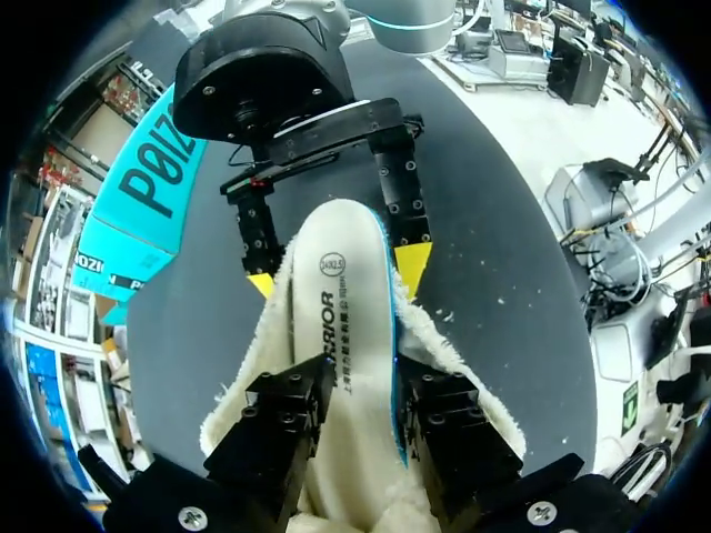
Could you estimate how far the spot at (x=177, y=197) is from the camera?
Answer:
25.6 centimeters
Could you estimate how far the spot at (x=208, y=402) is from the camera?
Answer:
17.4 centimeters
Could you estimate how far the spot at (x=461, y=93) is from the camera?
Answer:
111.9 centimeters
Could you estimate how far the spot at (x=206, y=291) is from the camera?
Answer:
20.7 centimeters
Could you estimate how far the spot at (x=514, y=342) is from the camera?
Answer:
12.8 centimeters
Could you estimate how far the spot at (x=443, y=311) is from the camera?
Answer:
14.6 centimeters
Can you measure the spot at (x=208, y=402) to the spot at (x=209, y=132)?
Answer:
23.5 centimeters
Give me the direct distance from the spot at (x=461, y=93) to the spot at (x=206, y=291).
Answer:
172.8 centimeters
